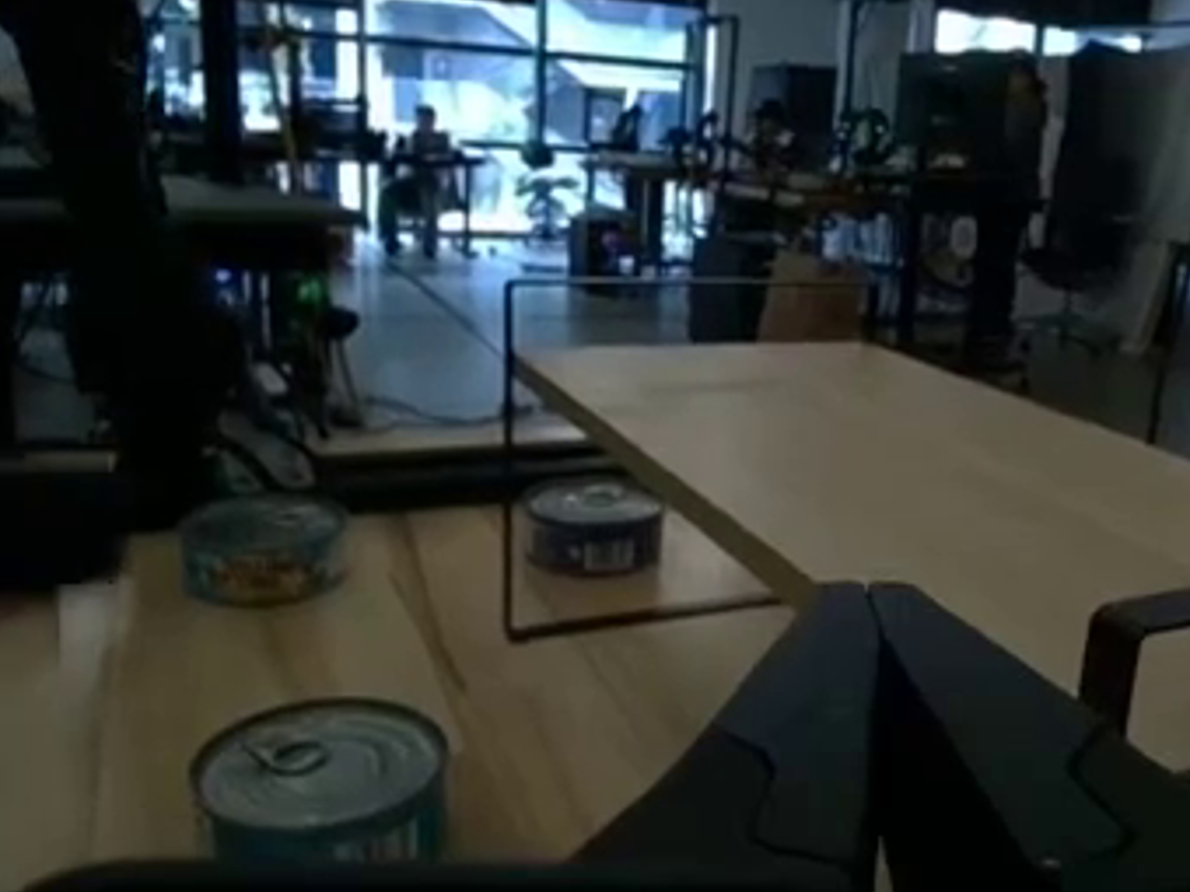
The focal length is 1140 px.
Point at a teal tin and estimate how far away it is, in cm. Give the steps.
Location: (320, 792)
Edge pixels: (194, 781), (442, 781)
Size in the image = 442 - 194 = 248 px
Actual size: about 8.2 cm
Distance = focal length * actual size / size in the image = 1140 * 8.2 / 248 = 37.7 cm
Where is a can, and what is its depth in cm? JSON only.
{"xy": [267, 540], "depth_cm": 59.8}
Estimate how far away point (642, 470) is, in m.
0.373
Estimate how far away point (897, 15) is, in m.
4.164
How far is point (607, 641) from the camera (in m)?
0.566
